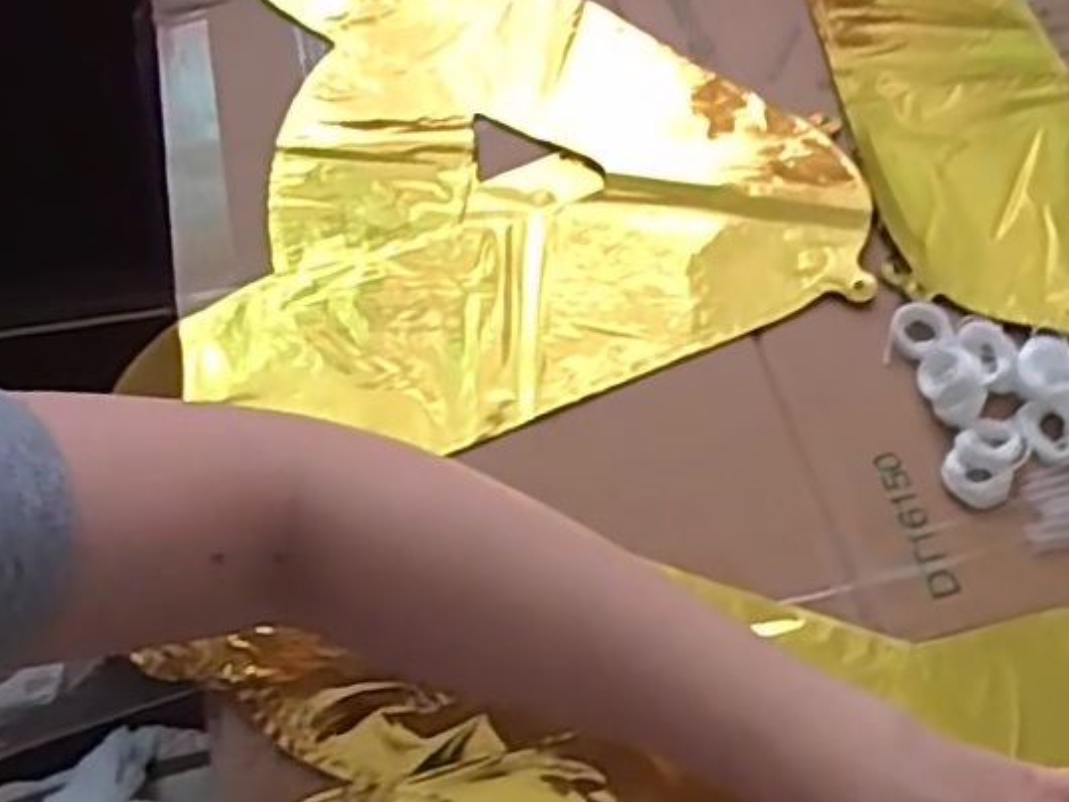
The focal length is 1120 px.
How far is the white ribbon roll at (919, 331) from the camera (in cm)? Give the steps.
Edge pixels: (888, 334), (954, 334)
Actual size: about 3.0 cm
Size in pixels = 954 - 888 = 66 px
Depth = focal length * actual size / size in pixels = 1120 * 3.0 / 66 = 50.9 cm
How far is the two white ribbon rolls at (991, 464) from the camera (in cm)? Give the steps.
Edge pixels: (1010, 419), (966, 506)
Actual size: about 4.1 cm
Size in pixels = sqrt((1010 - 966)^2 + (506 - 419)^2) = 97 px
Depth = focal length * actual size / size in pixels = 1120 * 4.1 / 97 = 47.3 cm
